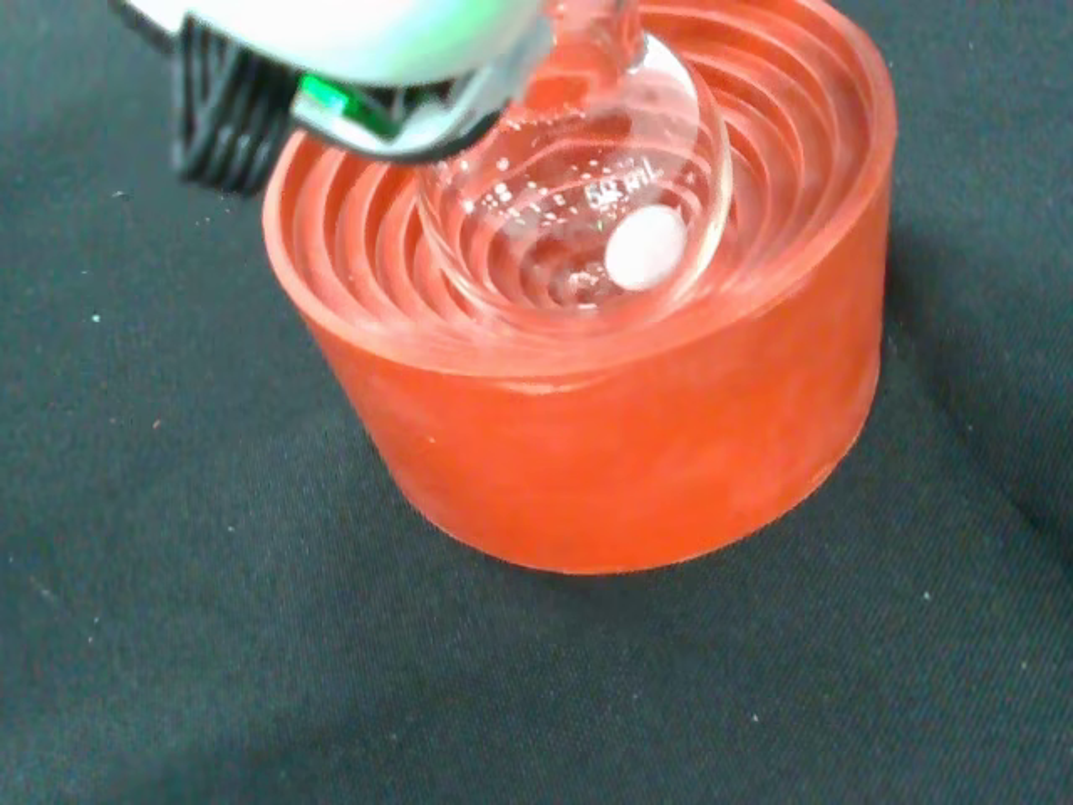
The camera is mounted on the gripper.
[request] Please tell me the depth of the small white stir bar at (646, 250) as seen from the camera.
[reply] I'd estimate 14.2 centimetres.
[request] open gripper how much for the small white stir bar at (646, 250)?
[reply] Something like 1.3 centimetres.
